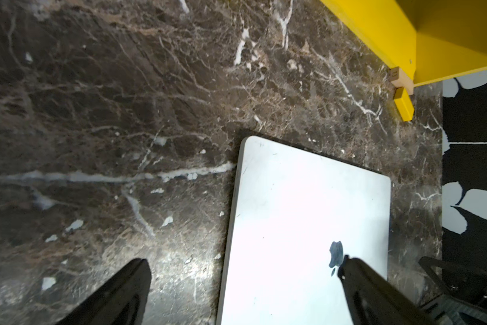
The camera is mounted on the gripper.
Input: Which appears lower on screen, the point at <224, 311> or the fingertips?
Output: the point at <224, 311>
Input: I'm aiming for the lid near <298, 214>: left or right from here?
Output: right
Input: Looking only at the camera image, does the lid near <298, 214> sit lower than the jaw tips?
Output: no
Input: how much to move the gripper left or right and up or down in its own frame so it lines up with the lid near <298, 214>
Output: right: 5.7 centimeters, then down: 6.1 centimeters
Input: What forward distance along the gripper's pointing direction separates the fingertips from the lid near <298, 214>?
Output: ~9.9 centimeters
